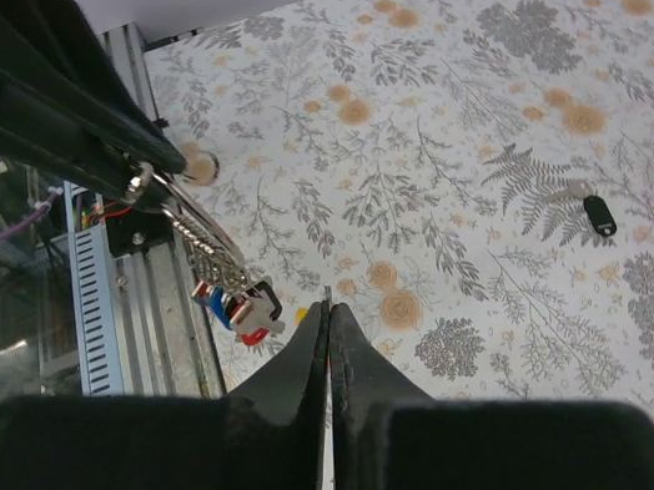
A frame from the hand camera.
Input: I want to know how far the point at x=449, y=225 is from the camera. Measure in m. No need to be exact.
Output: Approximately 0.51 m.
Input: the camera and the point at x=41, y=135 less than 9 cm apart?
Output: No
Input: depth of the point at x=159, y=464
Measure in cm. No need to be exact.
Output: 3 cm or so.
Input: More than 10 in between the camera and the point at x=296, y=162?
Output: Yes
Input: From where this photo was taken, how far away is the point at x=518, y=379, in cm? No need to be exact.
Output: Roughly 43 cm.
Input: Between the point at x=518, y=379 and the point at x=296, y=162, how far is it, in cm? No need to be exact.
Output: Roughly 33 cm.
